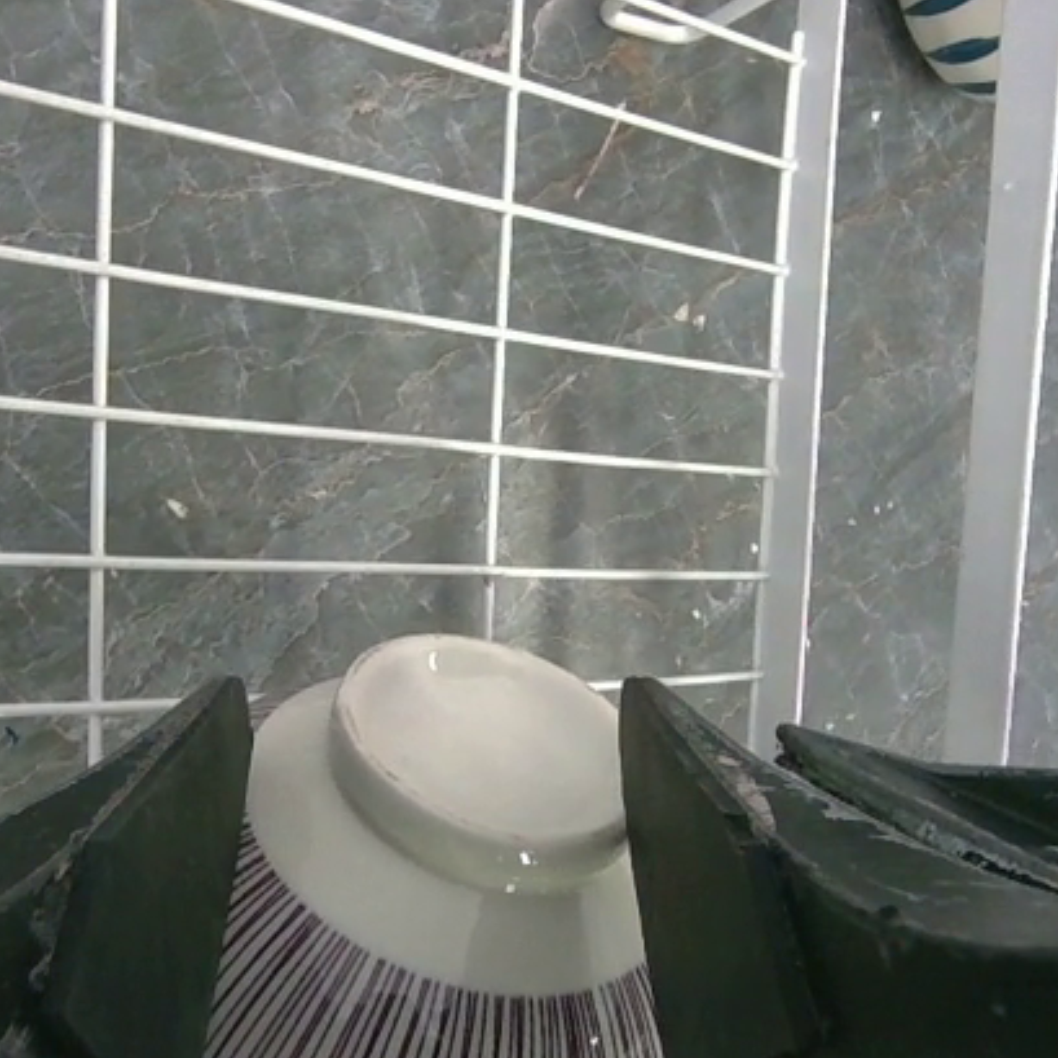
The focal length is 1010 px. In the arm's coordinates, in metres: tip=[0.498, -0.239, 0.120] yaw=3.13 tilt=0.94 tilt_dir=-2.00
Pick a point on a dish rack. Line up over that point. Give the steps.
Dish rack: pixel (1007, 435)
Where the gripper would land: (406, 685)
Gap right in the picture ≈ 0.137 m
Gap up in the picture ≈ 0.042 m
Picture right, in the arm's axes = (cos(yaw), sin(yaw)) = (cos(3.13), sin(3.13)) = (-1.000, 0.012)
Picture up, in the arm's axes = (-sin(yaw), cos(yaw)) = (-0.012, -1.000)
Move = gap right × picture right + gap up × picture up = 0.137 × (-1.000, 0.012) + 0.042 × (-0.012, -1.000) = (-0.138, -0.040) m
Goal = tip + move = (0.498, -0.239) + (-0.138, -0.040) = (0.360, -0.279) m
Length of the move = √((-0.138)² + (-0.040)²) = 0.144 m
Lined up already (within 0.02 m)? 0.144 ≥ 0.02, so no
